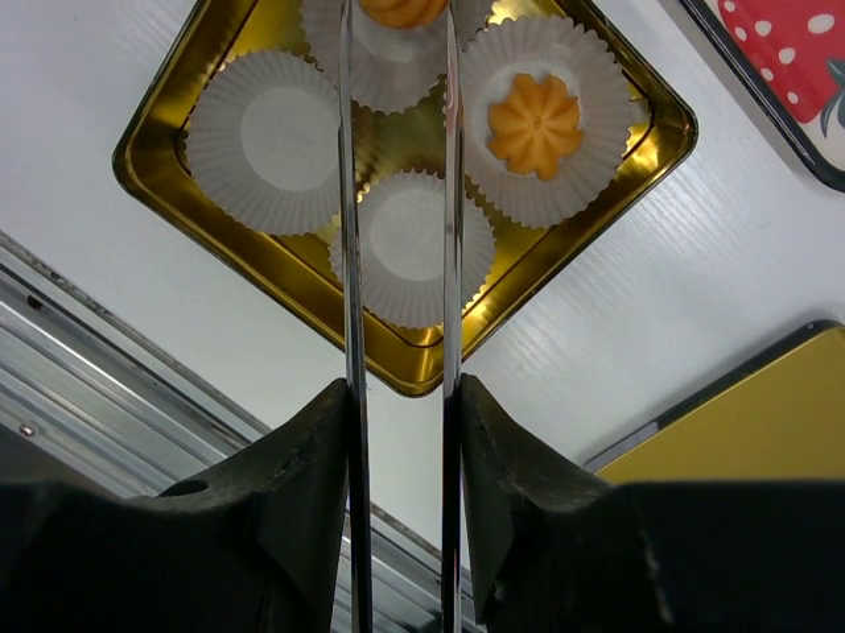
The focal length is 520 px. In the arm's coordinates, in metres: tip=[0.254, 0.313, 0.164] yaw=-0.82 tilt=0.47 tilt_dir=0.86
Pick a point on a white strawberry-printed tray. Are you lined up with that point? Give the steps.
White strawberry-printed tray: pixel (782, 45)
Going straight down, the gripper lands at: (428, 265)
Gap right in the image ≈ 0.150 m
Gap up in the image ≈ 0.095 m
Image right, in the arm's axes = (cos(yaw), sin(yaw)) = (cos(-0.82), sin(-0.82)) = (0.682, -0.731)
Image up, in the arm's axes = (-sin(yaw), cos(yaw)) = (0.731, 0.682)
Move = gap right × image right + gap up × image up = 0.150 × (0.682, -0.731) + 0.095 × (0.731, 0.682) = (0.172, -0.045) m
Goal = tip + move = (0.254, 0.313) + (0.172, -0.045) = (0.426, 0.268) m
Length of the move = √(0.172² + (-0.045)²) = 0.178 m
Lined up (within 0.02 m)? 0.178 ≥ 0.02, so no
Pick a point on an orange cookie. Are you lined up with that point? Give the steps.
Orange cookie: pixel (535, 131)
Going straight down, the gripper lands at: (428, 265)
Gap right in the image ≈ 0.048 m
Gap up in the image ≈ 0.062 m
Image right, in the arm's axes = (cos(yaw), sin(yaw)) = (cos(-0.82), sin(-0.82)) = (0.682, -0.731)
Image up, in the arm's axes = (-sin(yaw), cos(yaw)) = (0.731, 0.682)
Move = gap right × image right + gap up × image up = 0.048 × (0.682, -0.731) + 0.062 × (0.731, 0.682) = (0.078, 0.007) m
Goal = tip + move = (0.254, 0.313) + (0.078, 0.007) = (0.332, 0.320) m
Length of the move = √(0.078² + 0.007²) = 0.078 m
Lined up (within 0.02 m)? 0.078 ≥ 0.02, so no
